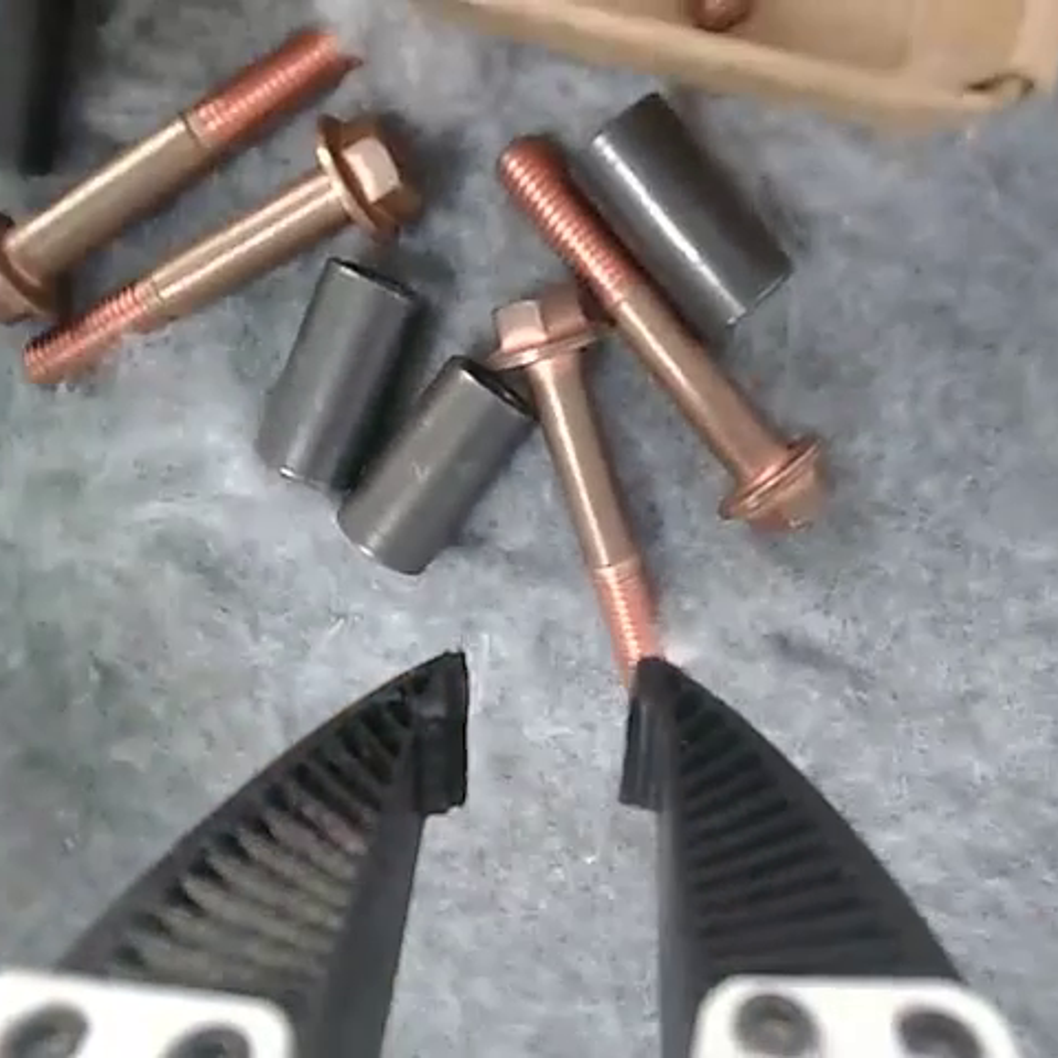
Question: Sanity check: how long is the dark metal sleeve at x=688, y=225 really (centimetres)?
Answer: Somewhere around 3.5 centimetres.

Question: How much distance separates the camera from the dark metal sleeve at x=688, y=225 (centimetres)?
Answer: Roughly 15.0 centimetres from the viewpoint.

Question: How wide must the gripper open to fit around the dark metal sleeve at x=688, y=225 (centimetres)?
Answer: About 1.8 centimetres.

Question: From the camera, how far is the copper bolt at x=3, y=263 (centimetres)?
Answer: The depth is 16.4 centimetres.

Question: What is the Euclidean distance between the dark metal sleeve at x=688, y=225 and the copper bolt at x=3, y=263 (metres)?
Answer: It's about 0.112 metres.

